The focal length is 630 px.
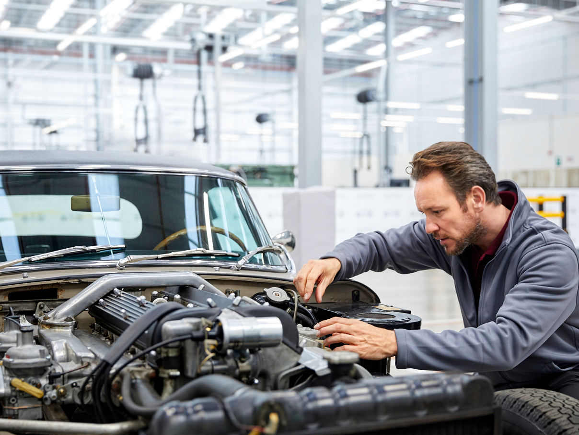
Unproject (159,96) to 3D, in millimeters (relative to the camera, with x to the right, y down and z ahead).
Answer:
(-5477, -5112, 26419)

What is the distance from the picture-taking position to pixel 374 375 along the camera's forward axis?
2.27 m

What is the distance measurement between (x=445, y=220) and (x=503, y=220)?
28 cm

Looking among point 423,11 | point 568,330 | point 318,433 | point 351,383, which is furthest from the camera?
point 423,11

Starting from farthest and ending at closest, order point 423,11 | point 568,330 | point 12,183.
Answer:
1. point 423,11
2. point 12,183
3. point 568,330

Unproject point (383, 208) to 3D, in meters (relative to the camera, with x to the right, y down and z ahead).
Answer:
(1.75, -0.17, 11.70)

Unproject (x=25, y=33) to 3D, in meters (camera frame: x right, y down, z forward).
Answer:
(-4.39, -3.05, 10.42)

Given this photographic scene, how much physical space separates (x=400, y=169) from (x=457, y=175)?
2081 cm

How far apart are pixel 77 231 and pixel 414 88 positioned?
2690 cm

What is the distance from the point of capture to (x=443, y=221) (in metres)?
2.38

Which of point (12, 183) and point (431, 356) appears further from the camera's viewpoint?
point (12, 183)

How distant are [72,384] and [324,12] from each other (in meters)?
8.62

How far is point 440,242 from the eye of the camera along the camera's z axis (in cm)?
247

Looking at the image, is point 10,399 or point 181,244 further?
point 181,244

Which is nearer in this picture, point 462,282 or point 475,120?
point 462,282

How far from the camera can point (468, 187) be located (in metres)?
2.34

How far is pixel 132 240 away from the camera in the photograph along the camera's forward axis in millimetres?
2871

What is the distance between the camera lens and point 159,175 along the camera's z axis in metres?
3.16

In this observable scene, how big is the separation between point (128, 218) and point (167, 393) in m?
1.28

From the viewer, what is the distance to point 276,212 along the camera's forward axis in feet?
36.1

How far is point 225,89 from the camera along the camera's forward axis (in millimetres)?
26819

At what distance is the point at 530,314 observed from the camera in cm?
208

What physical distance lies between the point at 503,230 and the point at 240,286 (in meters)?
1.17
